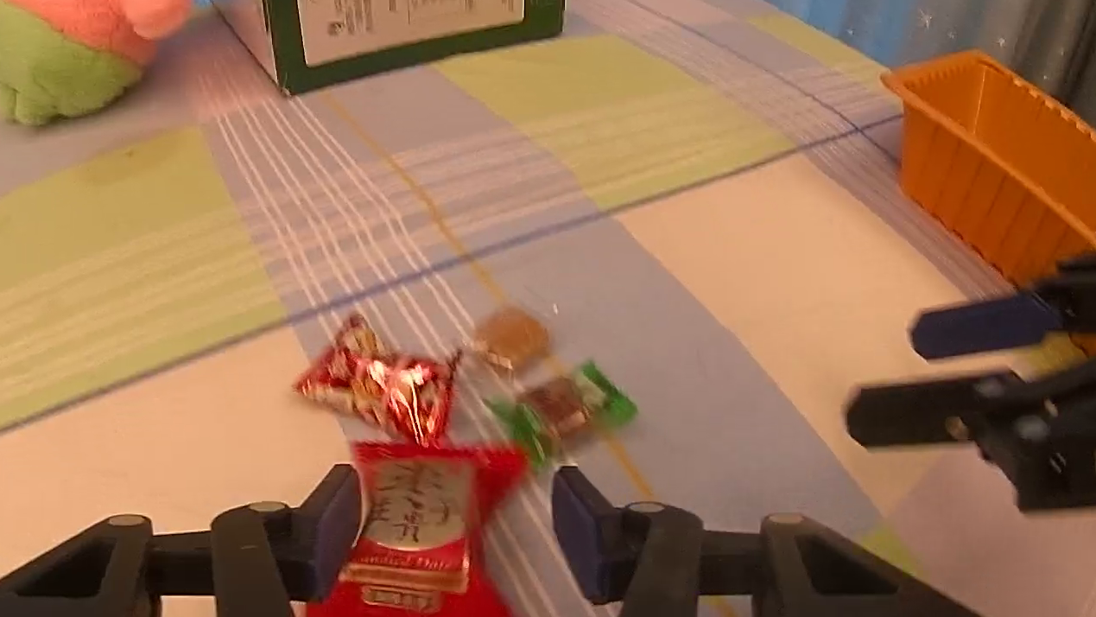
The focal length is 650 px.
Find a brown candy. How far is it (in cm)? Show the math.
Location: (514, 338)
Edges: (482, 363), (541, 320)
Size in the image = sqrt((541 - 482)^2 + (363 - 320)^2) = 73 px
Real size: about 2.6 cm
Depth = focal length * real size / size in the image = 650 * 2.6 / 73 = 23.2 cm
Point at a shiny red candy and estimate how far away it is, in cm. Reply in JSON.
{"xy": [380, 384], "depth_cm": 20.5}
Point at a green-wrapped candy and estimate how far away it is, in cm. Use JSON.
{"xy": [560, 415], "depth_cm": 19.5}
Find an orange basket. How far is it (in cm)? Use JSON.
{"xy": [993, 164], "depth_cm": 22.8}
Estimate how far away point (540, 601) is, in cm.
16.8
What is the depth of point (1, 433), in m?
0.198
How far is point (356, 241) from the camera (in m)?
0.268
